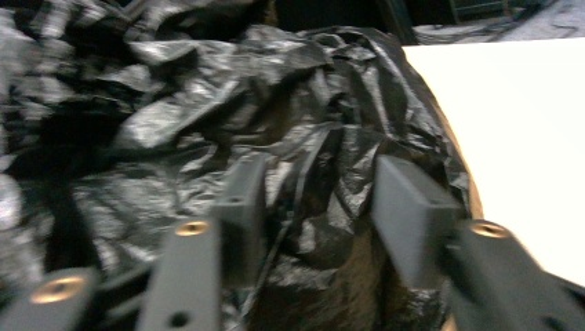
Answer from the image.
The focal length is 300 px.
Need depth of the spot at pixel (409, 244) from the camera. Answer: In this image, the depth of the spot at pixel (409, 244) is roughly 3.1 in.
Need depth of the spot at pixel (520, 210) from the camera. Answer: In this image, the depth of the spot at pixel (520, 210) is roughly 11.8 in.
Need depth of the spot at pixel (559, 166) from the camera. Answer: In this image, the depth of the spot at pixel (559, 166) is roughly 12.1 in.
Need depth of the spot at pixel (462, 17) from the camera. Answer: In this image, the depth of the spot at pixel (462, 17) is roughly 57.5 in.
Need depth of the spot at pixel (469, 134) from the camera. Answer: In this image, the depth of the spot at pixel (469, 134) is roughly 15.6 in.
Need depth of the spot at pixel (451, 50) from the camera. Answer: In this image, the depth of the spot at pixel (451, 50) is roughly 21.3 in.
